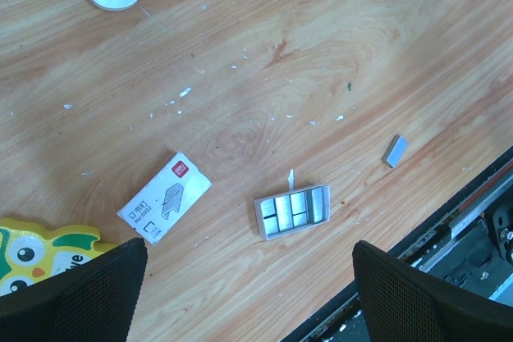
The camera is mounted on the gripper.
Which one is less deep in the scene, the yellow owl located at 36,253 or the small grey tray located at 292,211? The yellow owl
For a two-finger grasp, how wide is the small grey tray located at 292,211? Approx. 1.3 in
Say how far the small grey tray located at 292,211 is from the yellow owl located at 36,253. Approx. 6.7 in
